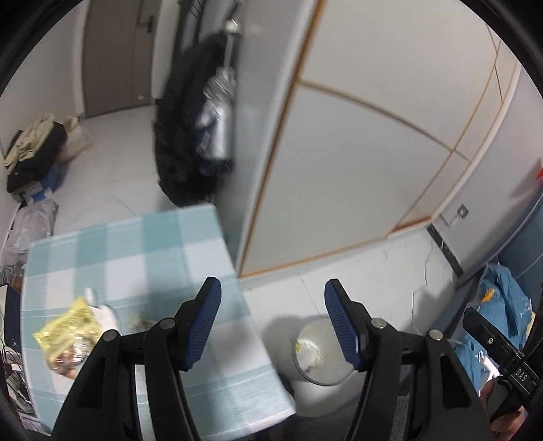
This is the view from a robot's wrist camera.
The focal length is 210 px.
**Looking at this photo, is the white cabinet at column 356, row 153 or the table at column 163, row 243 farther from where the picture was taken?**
white cabinet

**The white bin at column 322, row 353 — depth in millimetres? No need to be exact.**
613

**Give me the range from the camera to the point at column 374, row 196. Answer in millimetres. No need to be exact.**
570

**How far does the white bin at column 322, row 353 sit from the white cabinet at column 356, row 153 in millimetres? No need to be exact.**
623

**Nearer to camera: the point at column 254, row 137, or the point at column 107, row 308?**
point at column 107, row 308

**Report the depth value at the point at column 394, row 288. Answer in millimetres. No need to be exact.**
919

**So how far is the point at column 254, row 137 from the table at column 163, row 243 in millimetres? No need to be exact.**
233

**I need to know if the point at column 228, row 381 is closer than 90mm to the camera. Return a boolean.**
False

